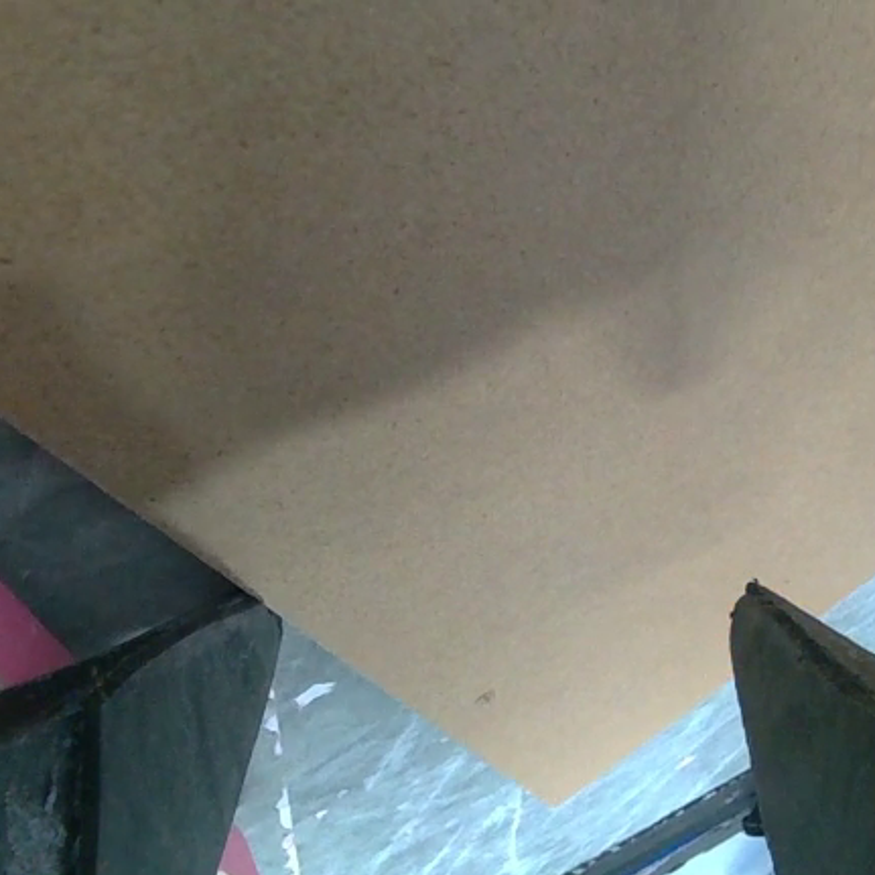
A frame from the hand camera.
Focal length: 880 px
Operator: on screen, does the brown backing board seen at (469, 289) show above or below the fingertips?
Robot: above
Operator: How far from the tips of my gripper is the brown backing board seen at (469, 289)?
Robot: 54 millimetres
